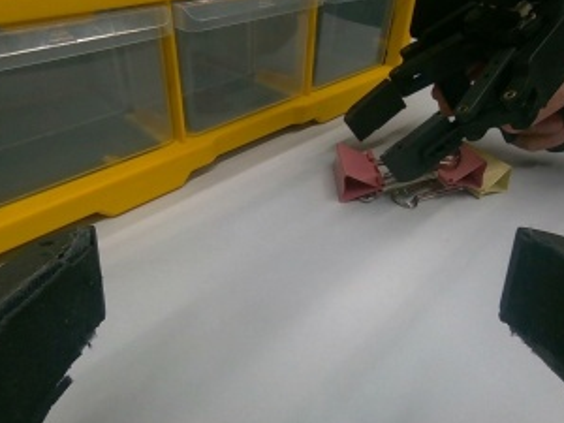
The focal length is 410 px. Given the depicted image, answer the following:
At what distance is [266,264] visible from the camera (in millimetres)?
214

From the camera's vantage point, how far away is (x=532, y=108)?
0.685 ft

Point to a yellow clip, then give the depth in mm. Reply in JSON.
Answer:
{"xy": [495, 179], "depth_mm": 264}

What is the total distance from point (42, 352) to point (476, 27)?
270 mm

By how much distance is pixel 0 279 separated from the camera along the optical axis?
0.223 ft

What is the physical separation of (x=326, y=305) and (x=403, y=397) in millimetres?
52

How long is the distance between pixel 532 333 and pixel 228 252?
0.526 feet

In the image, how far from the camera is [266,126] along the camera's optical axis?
305 mm

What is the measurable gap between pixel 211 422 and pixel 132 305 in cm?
6.8

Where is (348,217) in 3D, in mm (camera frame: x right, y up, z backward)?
(40, -3, -249)

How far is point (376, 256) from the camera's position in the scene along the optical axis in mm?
222

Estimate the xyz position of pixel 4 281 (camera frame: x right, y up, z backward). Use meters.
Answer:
(-0.048, -0.012, -0.067)

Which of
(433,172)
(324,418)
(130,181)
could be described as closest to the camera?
(324,418)

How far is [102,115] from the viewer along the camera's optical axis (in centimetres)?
21.6

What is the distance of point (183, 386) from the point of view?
0.519 ft

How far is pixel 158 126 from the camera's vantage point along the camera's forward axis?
24.6cm

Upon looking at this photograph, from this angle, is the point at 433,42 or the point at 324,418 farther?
the point at 433,42

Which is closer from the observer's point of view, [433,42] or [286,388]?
[286,388]
